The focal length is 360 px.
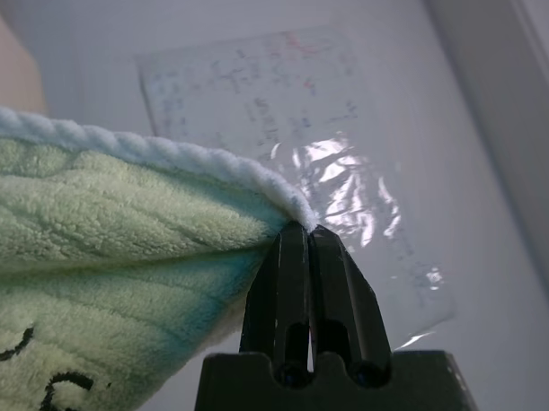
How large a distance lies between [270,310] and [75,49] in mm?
679

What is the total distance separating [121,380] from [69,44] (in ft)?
2.153

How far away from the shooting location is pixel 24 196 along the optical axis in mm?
112

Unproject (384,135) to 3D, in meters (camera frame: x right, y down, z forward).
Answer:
(0.219, -0.140, 0.714)

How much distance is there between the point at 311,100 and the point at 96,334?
63.7cm

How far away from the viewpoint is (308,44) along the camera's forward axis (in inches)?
28.16

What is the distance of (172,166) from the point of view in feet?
0.433

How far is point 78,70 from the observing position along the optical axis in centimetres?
59.1

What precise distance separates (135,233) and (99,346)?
0.129ft

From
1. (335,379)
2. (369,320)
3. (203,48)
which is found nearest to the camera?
(335,379)

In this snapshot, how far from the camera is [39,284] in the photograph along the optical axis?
115 mm

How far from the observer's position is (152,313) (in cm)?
11.7

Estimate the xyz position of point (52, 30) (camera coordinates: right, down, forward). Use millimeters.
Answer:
(-380, -301, 592)

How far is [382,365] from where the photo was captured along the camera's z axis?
0.240ft

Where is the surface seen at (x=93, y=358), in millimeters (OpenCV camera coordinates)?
(-59, 50, 114)

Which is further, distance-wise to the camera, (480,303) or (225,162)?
(480,303)

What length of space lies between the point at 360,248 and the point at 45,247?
0.583 meters

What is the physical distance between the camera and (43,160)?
0.127 m

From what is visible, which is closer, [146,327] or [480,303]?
[146,327]

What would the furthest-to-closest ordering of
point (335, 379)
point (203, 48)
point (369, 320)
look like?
point (203, 48) > point (369, 320) > point (335, 379)

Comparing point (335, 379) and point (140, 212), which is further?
point (140, 212)

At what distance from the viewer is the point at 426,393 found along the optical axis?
64 mm

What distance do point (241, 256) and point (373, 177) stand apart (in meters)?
0.598
